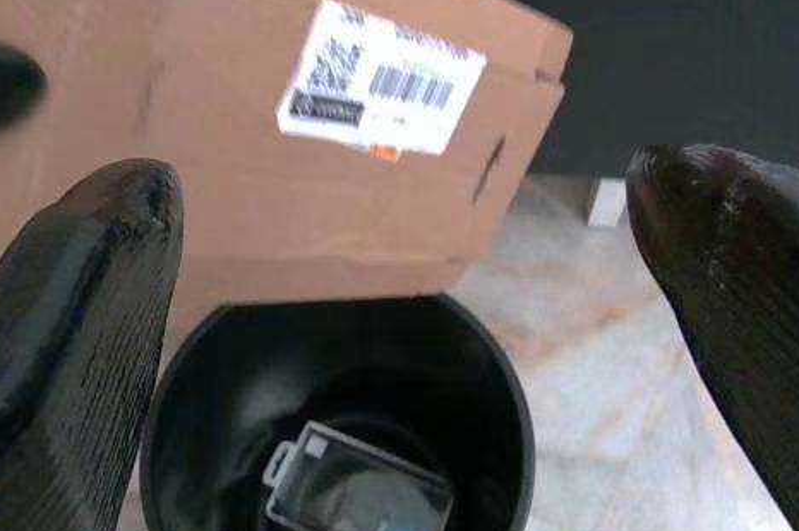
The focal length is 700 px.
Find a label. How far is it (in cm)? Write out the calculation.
Location: (378, 84)
Endpoints: (359, 147), (403, 26)
Apparent size = sqrt((403 - 359)^2 + (147 - 26)^2) = 129 px
Real size: about 4.9 cm
Depth = focal length * real size / apparent size = 700 * 4.9 / 129 = 26.6 cm
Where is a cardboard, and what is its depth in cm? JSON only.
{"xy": [163, 12], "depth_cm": 19.2}
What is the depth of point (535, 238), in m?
0.89
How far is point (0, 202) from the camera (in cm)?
19.3
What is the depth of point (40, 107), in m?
0.18
